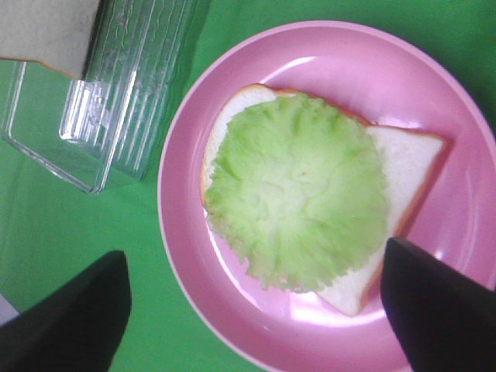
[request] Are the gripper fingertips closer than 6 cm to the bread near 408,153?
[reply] No.
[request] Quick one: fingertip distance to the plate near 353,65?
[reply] 15.3 cm.
